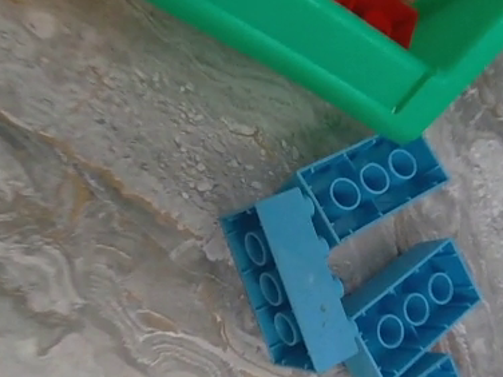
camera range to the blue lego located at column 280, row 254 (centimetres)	18
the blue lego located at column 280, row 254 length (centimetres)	6
